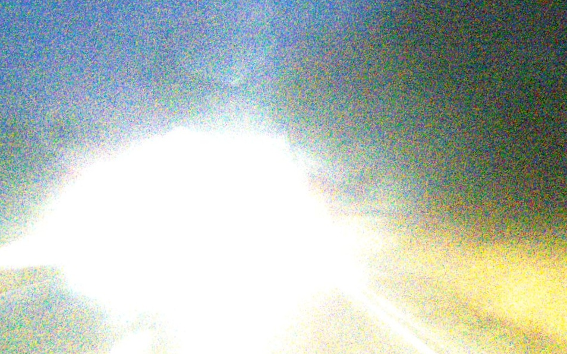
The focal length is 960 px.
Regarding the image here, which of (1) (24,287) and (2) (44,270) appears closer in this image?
(1) (24,287)

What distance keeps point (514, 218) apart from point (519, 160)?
225 inches

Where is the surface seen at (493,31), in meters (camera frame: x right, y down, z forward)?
(6.25, -4.12, 28.63)

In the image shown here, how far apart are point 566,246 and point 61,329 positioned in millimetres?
8337

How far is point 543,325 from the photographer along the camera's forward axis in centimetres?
1226

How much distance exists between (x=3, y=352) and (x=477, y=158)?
2313 cm

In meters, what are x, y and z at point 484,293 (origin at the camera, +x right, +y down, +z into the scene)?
(3.40, 1.88, 16.09)

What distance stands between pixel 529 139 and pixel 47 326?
16.3 m

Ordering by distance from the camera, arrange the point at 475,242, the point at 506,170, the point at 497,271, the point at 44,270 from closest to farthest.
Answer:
the point at 497,271 < the point at 475,242 < the point at 44,270 < the point at 506,170

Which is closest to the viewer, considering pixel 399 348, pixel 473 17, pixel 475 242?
pixel 399 348

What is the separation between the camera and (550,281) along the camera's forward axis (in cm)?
1427

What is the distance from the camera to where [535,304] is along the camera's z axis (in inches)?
537

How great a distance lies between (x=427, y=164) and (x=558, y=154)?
58.7ft

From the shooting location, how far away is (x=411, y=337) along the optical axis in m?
12.1

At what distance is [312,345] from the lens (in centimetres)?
1159

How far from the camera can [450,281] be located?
19.0 meters

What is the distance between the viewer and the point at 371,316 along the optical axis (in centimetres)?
1550

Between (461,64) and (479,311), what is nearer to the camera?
(479,311)

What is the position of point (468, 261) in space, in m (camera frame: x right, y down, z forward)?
(3.84, 1.67, 19.90)

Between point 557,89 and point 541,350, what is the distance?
15513 mm

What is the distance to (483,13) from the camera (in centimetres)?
3198

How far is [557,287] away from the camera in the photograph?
13619 millimetres

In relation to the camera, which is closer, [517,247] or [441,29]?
[517,247]
